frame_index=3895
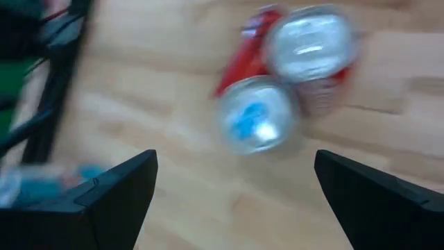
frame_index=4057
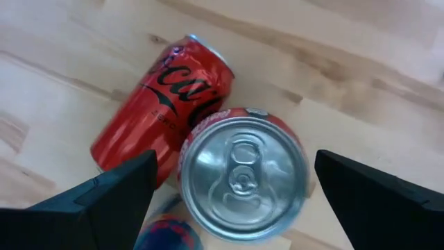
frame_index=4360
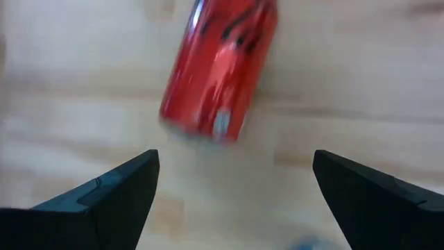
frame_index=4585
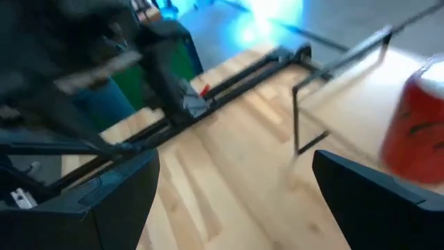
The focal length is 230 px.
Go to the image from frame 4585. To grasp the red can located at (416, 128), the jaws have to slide right.
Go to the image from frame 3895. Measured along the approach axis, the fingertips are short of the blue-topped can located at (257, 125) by 4.6 centimeters.
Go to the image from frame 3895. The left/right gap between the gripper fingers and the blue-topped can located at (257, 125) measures 1.4 centimeters right.
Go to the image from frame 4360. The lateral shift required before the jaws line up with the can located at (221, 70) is 1.1 centimeters left.
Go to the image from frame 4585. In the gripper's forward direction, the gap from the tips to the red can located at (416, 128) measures 8.0 centimeters.
